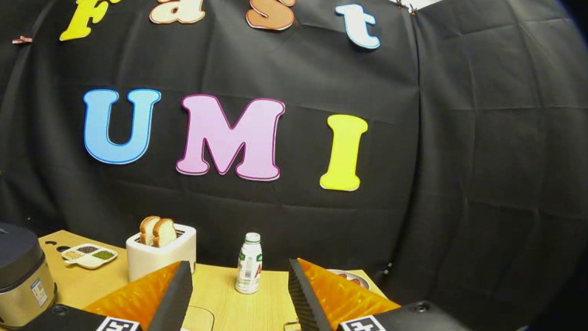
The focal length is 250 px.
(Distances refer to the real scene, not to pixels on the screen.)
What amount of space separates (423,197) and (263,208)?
0.681 meters

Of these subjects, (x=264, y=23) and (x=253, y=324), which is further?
(x=264, y=23)

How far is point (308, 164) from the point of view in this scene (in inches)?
35.26

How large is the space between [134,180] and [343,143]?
0.776 meters

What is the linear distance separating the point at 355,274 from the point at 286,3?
121.7cm

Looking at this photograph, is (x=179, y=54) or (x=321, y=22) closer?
(x=179, y=54)

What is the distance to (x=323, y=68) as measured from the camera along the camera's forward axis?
91.1cm

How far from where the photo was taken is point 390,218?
100.0 centimetres

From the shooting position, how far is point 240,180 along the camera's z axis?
0.836 m

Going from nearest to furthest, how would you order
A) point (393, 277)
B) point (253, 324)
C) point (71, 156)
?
point (253, 324), point (71, 156), point (393, 277)

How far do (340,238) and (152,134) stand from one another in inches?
32.51

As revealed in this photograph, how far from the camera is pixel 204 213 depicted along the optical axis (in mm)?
807

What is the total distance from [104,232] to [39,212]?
0.332 metres

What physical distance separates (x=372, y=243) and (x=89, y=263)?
1022 millimetres

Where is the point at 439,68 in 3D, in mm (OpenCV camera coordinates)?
(707, -480, 939)

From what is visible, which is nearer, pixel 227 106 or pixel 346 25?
pixel 227 106

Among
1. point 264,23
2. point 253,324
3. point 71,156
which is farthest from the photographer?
point 264,23

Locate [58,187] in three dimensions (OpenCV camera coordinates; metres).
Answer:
(-0.863, 0.112, 0.621)

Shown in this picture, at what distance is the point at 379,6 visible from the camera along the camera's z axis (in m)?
1.008

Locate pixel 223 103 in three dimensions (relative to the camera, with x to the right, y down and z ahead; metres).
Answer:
(-0.239, -0.244, 0.815)

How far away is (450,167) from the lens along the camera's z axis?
0.876 m

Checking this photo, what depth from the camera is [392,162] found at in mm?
992

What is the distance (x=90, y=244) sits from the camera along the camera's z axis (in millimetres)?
580
